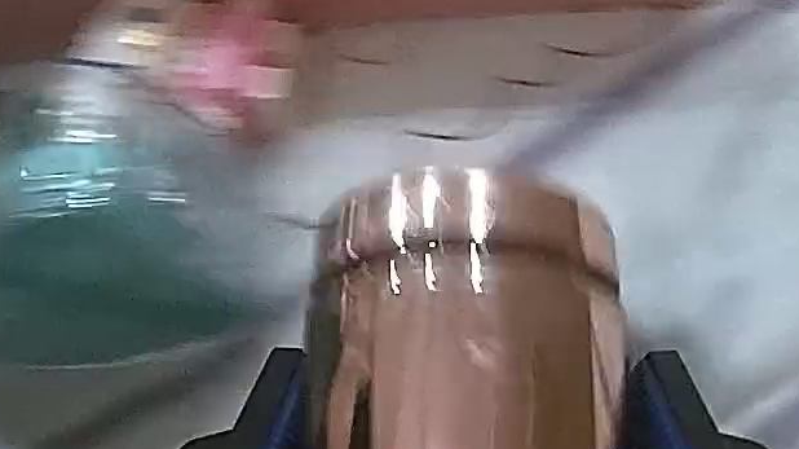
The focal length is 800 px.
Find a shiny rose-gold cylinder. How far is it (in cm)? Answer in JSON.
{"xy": [467, 374], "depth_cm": 8.6}
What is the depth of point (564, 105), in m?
0.15
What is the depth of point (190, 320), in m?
0.13
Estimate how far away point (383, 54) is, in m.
0.17
